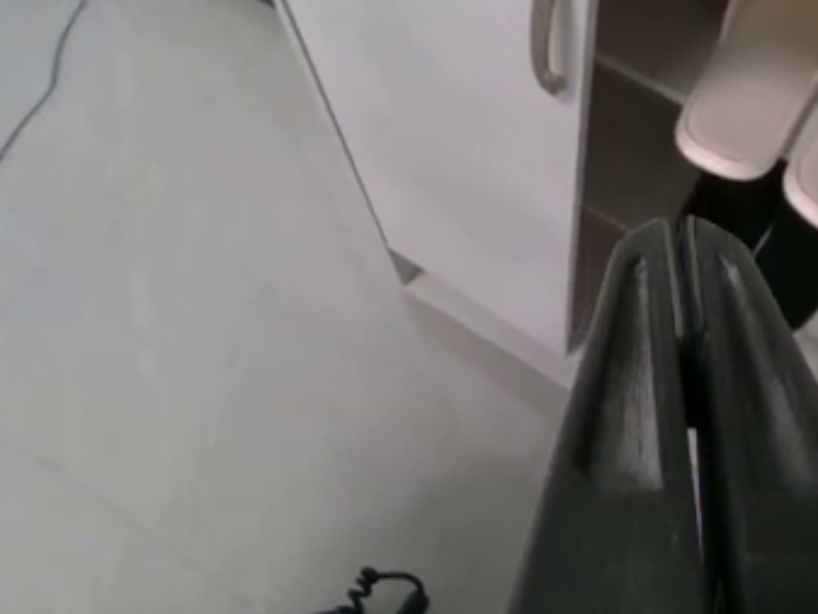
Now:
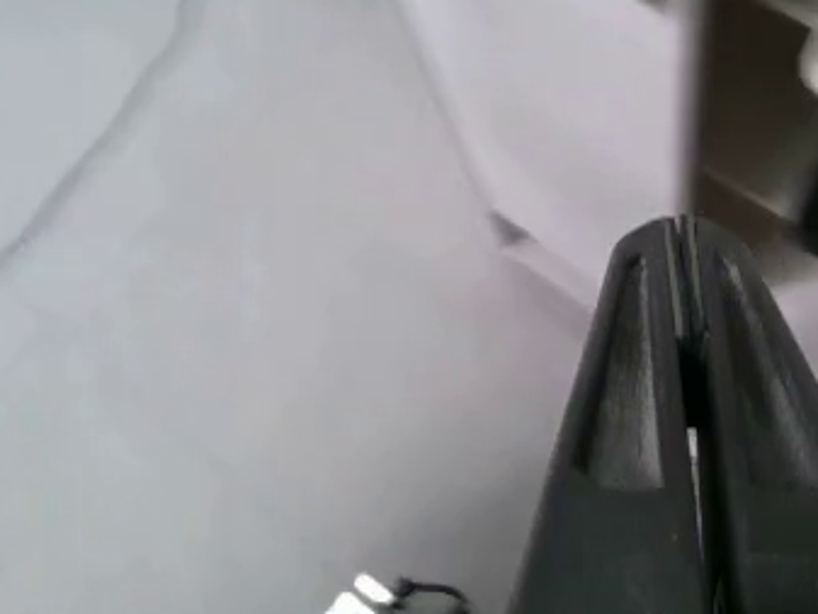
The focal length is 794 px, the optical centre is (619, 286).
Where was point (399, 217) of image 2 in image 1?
[298, 258]
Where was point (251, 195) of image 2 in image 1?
[142, 241]
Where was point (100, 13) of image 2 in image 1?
out of view
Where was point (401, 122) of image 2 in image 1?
[295, 168]
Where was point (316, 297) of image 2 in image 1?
[218, 338]
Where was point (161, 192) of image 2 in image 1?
[43, 241]
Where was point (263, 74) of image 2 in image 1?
[148, 122]
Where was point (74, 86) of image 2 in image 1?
out of view
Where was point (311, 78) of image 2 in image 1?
[200, 126]
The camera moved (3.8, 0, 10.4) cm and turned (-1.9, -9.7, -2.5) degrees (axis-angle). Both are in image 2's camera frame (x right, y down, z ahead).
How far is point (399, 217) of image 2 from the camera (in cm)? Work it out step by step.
In image 1: (298, 258)
Lens distortion: small
Corrected for the turn = (298, 258) rotated by (1.9, 9.7, 2.5) degrees = (447, 223)
Shift in x = 447 − 399 = 48 px
Pixels from centre = 447 − 619 = -172 px
Depth = (focal length × move right − pixels from centre × move ahead) ÷ shift = (794 × 3.8 − (-172) × 10.4) ÷ 48 = (3017.2 − (-1788.8)) ÷ 48 = 4806 ÷ 48 = 100.1 cm
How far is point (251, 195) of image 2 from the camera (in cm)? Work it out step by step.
In image 1: (142, 241)
Lens distortion: small
Corrected for the turn = (142, 241) rotated by (1.9, 9.7, 2.5) degrees = (311, 203)
Shift in x = 311 − 251 = 60 px
Pixels from centre = 311 − 619 = -308 px
Depth = (focal length × move right − pixels from centre × move ahead) ÷ shift = (794 × 3.8 − (-308) × 10.4) ÷ 60 = (3017.2 − (-3203.2)) ÷ 60 = 6220.4 ÷ 60 = 103.7 cm
